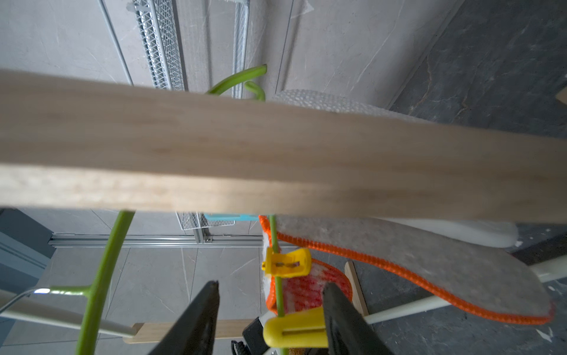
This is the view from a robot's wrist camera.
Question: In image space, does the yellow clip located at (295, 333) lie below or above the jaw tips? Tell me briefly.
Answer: In the image, the yellow clip located at (295, 333) is below the jaw tips.

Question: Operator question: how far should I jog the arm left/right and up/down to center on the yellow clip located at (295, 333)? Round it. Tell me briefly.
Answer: Shift it 1cm to the right and 3cm down.

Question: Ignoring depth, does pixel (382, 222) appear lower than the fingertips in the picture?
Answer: No.

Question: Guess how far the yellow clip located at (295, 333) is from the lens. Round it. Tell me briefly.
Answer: Depth: 11cm.

